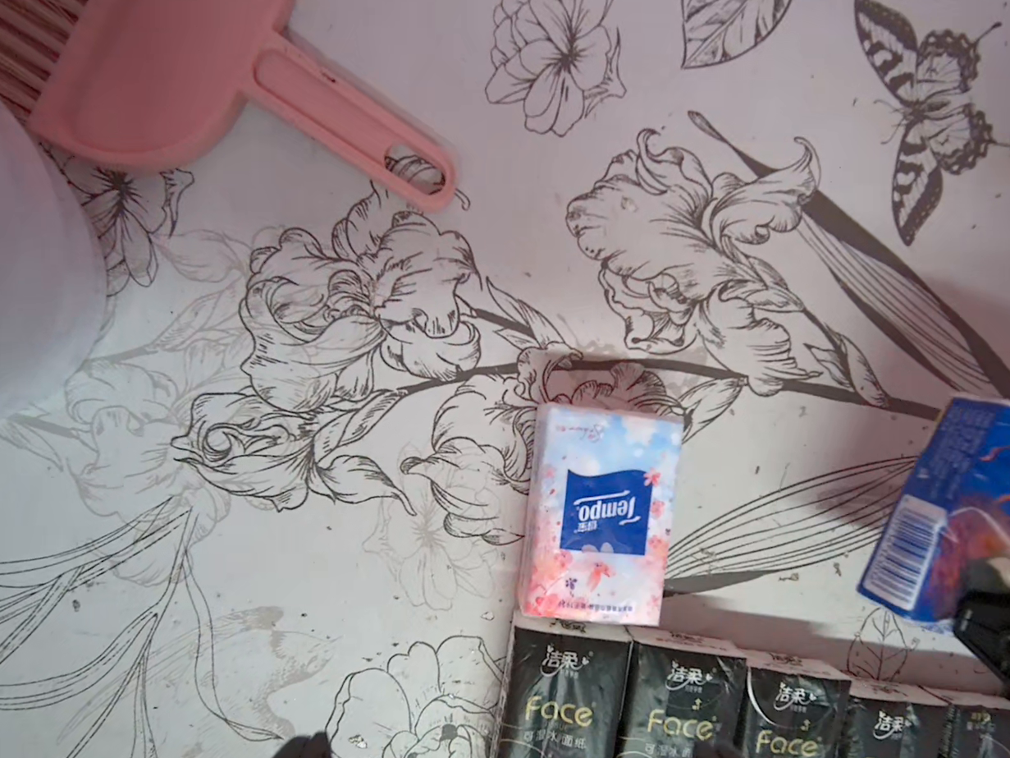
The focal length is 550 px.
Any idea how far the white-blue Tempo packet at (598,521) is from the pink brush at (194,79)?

205 millimetres

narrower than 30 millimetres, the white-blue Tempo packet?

no

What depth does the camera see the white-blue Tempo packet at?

203 millimetres

